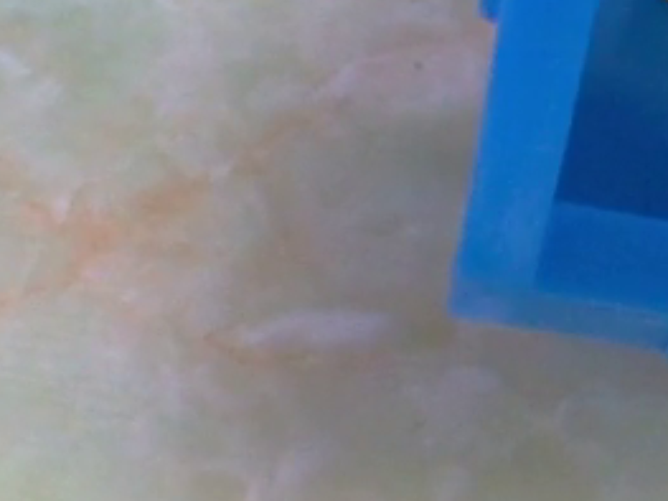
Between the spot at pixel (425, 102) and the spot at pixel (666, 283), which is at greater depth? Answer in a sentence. Between the spot at pixel (666, 283) and the spot at pixel (425, 102), the one that lies farther from the camera is the spot at pixel (425, 102).
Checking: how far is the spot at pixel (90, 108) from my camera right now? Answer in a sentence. From the lens, the spot at pixel (90, 108) is about 220 millimetres away.
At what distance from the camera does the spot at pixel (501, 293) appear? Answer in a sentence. Measured from the camera, the spot at pixel (501, 293) is 150 millimetres away.
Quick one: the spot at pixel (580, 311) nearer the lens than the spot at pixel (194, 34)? Yes
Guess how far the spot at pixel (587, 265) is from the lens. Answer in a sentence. The scene depth at the spot at pixel (587, 265) is 147 millimetres.
